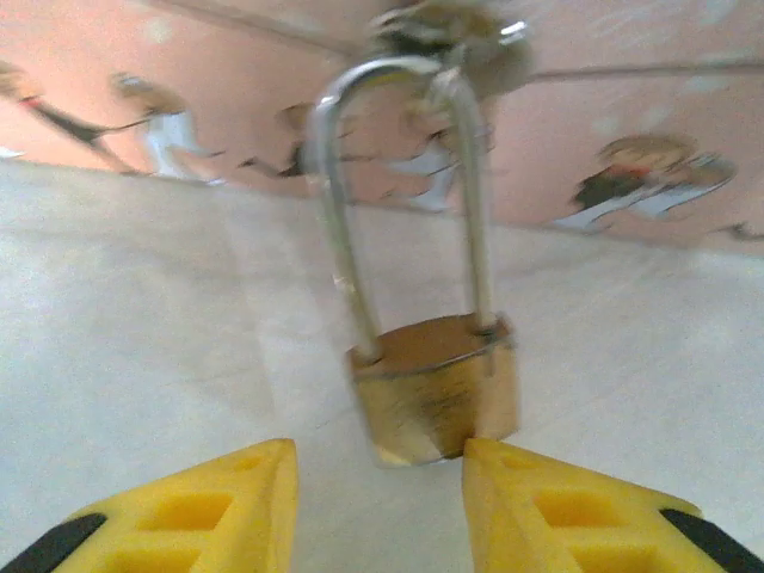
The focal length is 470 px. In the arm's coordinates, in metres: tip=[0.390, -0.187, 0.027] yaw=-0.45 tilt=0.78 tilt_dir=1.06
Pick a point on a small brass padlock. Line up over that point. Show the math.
Small brass padlock: at (436, 388)
Where the gripper would land: (379, 465)
Error right in the image ≈ 0.008 m
Error up in the image ≈ 0.013 m
Image right, in the arm's axes = (cos(yaw), sin(yaw)) = (cos(-0.45), sin(-0.45)) = (0.900, -0.435)
Image up, in the arm's axes = (-sin(yaw), cos(yaw)) = (0.435, 0.900)
Move = error right × image right + error up × image up = 0.008 × (0.900, -0.435) + 0.013 × (0.435, 0.900) = (0.013, 0.008) m
Goal = tip + move = (0.390, -0.187) + (0.013, 0.008) = (0.403, -0.179) m
Distance to move = √(0.013² + 0.008²) = 0.015 m
Lined up already (within 0.02 m)? 0.015 < 0.02, so yes
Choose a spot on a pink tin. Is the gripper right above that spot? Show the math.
Pink tin: at (239, 108)
Where the gripper would land: (379, 465)
Error right in the image ≈ -0.027 m
Error up in the image ≈ 0.063 m
Image right, in the arm's axes = (cos(yaw), sin(yaw)) = (cos(-0.45), sin(-0.45)) = (0.900, -0.435)
Image up, in the arm's axes = (-sin(yaw), cos(yaw)) = (0.435, 0.900)
Move = error right × image right + error up × image up = -0.027 × (0.900, -0.435) + 0.063 × (0.435, 0.900) = (0.003, 0.068) m
Goal = tip + move = (0.390, -0.187) + (0.003, 0.068) = (0.393, -0.119) m
Distance to move = √(0.003² + 0.068²) = 0.068 m
Lined up (within 0.02 m)? 0.068 ≥ 0.02, so no
